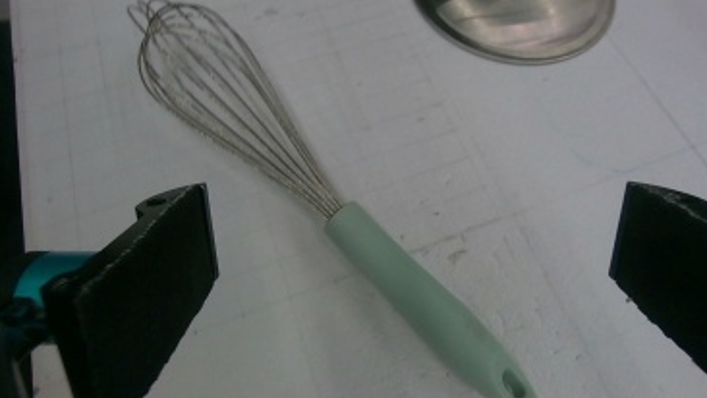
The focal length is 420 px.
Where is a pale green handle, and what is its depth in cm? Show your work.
Position in the image: (462, 341)
Endpoints: (418, 332), (453, 296)
Apparent span = √((453 − 418)² + (332 − 296)²) = 50 px
Actual span ≈ 2.3 cm
Distance from the camera = focal length × actual span / apparent span = 420 × 2.3 / 50 = 19.3 cm
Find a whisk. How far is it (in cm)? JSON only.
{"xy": [205, 80], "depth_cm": 25.7}
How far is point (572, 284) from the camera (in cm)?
21.5
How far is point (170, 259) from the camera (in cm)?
7.3
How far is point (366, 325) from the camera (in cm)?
20.3
